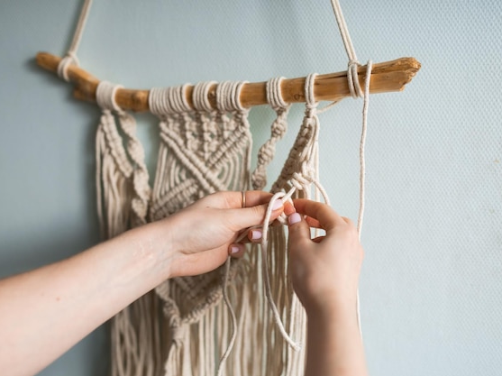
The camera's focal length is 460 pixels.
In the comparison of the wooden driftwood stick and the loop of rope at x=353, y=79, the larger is the wooden driftwood stick.
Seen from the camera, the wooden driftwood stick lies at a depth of 57.9 cm.
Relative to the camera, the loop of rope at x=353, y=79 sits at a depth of 52.4 cm.
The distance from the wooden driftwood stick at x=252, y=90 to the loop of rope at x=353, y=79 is 12.9 cm.
